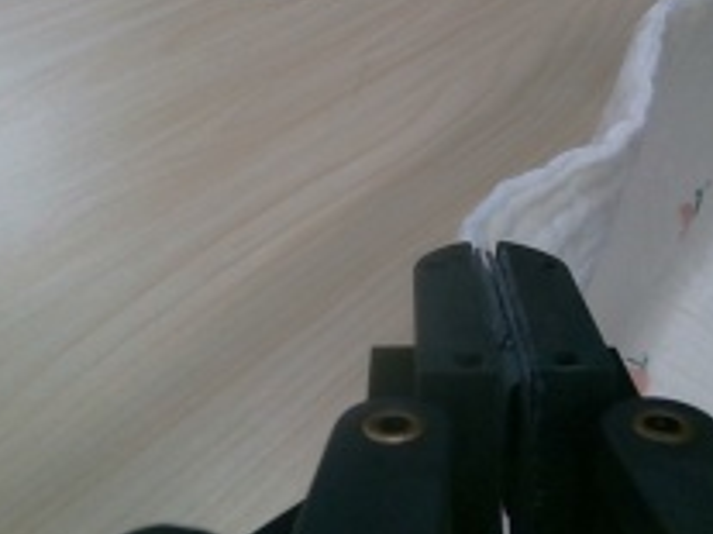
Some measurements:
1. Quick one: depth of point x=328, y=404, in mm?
246 mm
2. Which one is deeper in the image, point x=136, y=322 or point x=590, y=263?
point x=136, y=322
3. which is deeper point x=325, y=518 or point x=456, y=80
point x=456, y=80
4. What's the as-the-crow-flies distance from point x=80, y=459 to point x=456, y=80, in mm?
259 mm
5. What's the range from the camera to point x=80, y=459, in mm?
227 mm
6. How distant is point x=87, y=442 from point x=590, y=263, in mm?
157 mm
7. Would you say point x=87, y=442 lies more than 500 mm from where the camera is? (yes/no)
no
